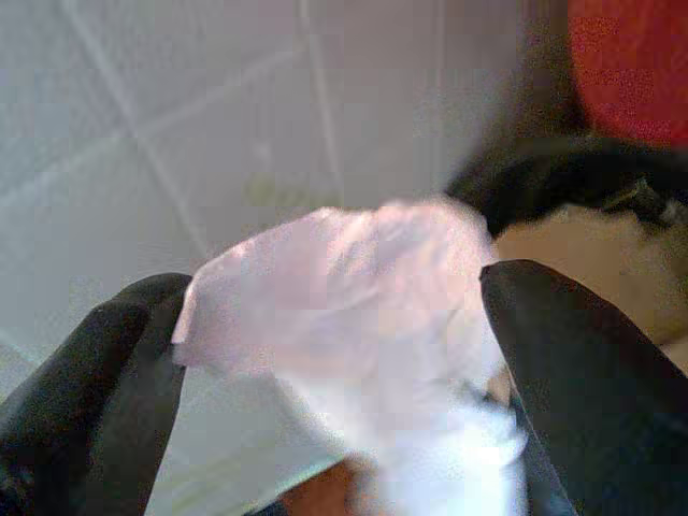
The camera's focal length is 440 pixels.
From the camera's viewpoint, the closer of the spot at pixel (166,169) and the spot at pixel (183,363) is the spot at pixel (183,363).
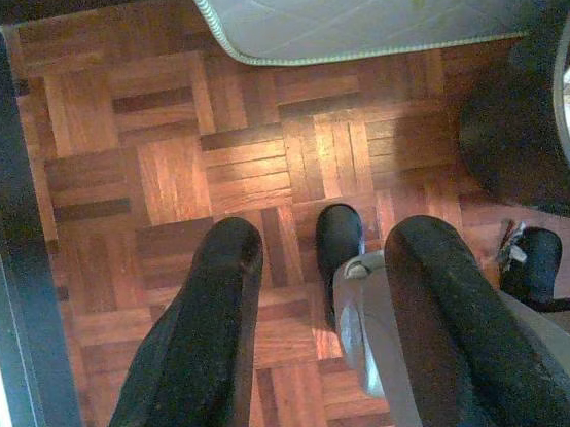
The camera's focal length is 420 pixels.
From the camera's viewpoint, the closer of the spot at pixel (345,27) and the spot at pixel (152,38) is the spot at pixel (345,27).
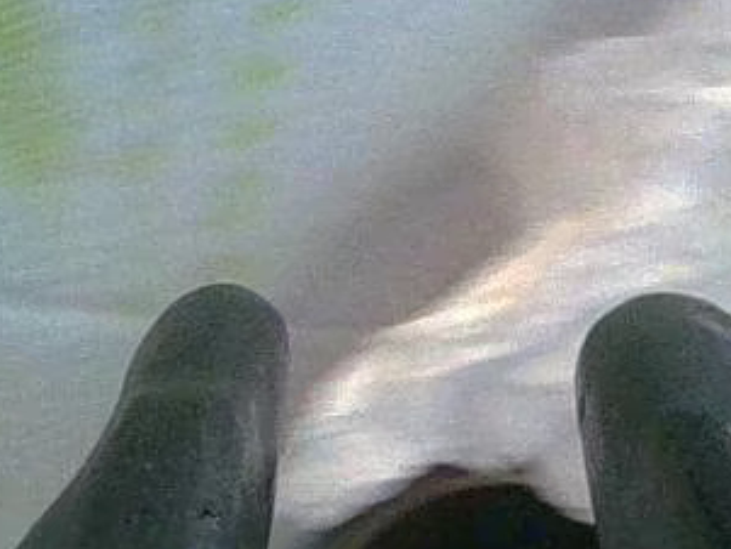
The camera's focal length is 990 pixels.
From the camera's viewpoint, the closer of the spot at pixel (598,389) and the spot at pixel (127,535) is the spot at pixel (127,535).
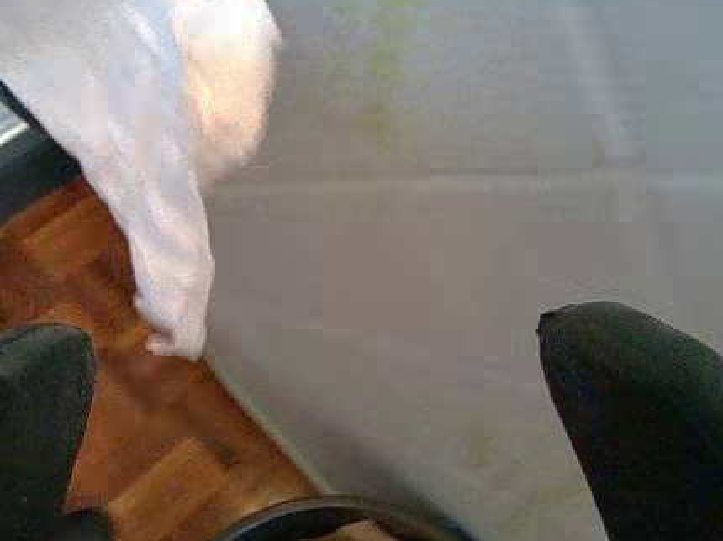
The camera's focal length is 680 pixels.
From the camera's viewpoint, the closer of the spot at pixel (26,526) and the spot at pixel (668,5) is the spot at pixel (26,526).
